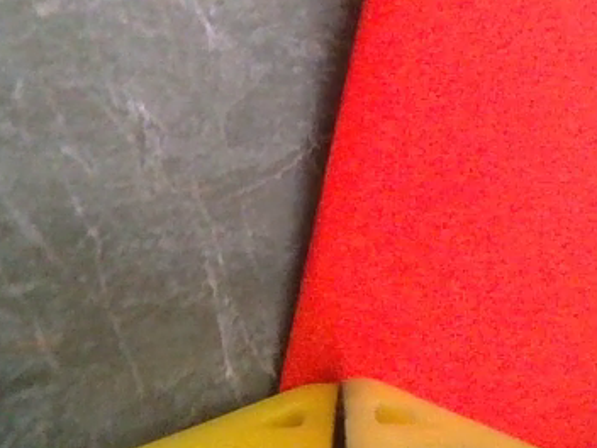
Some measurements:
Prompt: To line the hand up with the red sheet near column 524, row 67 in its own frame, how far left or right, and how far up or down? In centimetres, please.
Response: It's 3 centimetres right and 4 centimetres up in the gripper's frame.

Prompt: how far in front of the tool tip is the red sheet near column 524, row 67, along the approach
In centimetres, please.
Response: Around 3 centimetres.

